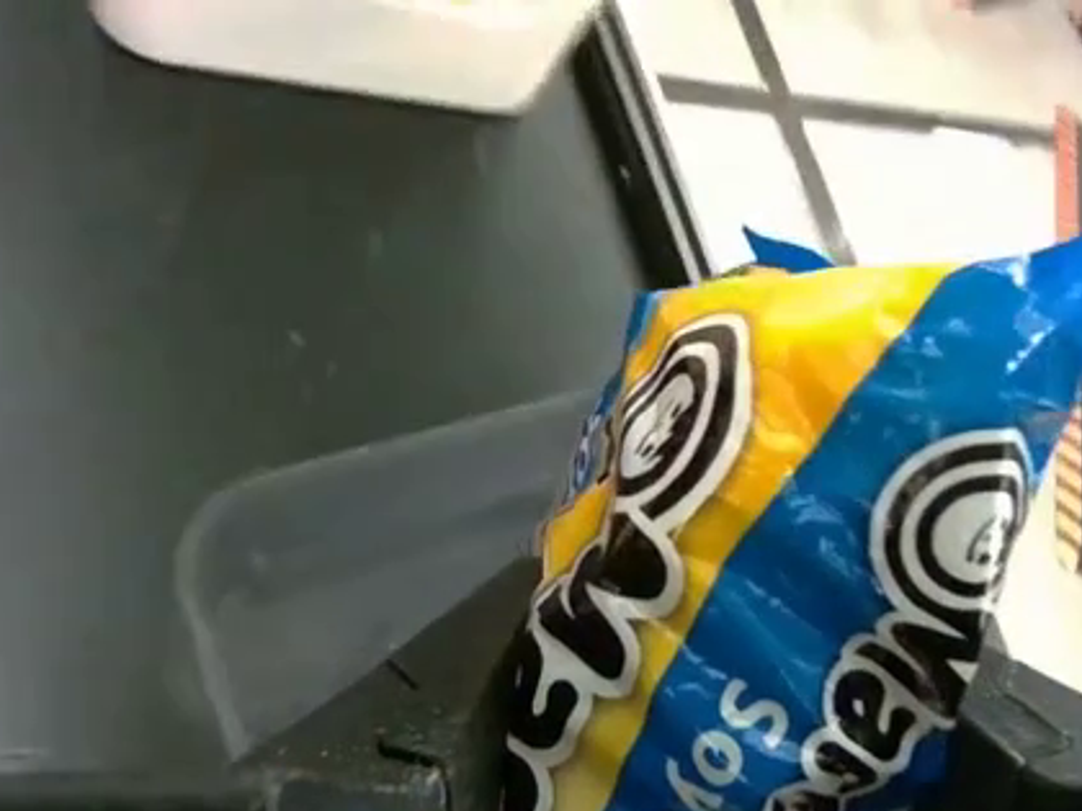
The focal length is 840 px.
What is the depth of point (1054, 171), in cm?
223.5
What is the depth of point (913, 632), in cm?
6.6
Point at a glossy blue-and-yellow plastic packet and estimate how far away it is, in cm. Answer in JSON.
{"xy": [825, 426], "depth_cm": 6.8}
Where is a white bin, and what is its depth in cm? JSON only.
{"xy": [446, 52], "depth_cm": 33.4}
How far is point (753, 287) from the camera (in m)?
0.08
